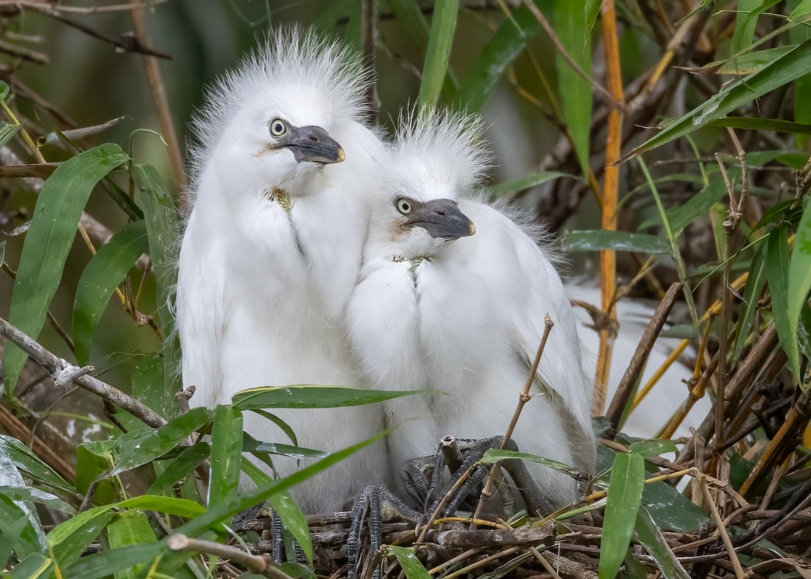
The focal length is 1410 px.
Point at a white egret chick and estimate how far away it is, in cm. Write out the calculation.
Pixel: (281, 243)
Edge pixels: (278, 32), (304, 509)
Apparent size = √((304 - 278)² + (509 - 32)²) = 478 px
True size ≈ 30.2 cm
Distance from the camera = focal length × true size / apparent size = 1410 × 30.2 / 478 = 89.1 cm
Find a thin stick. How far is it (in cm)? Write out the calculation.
Pixel: (515, 415)
Edge pixels: (476, 517), (551, 318)
Apparent size = √((551 - 476)² + (517 - 318)²) = 213 px
True size ≈ 11.5 cm
Distance from the camera = focal length × true size / apparent size = 1410 × 11.5 / 213 = 76.1 cm
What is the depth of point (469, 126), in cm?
97.6
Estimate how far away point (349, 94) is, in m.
0.946
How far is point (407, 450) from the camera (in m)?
0.913
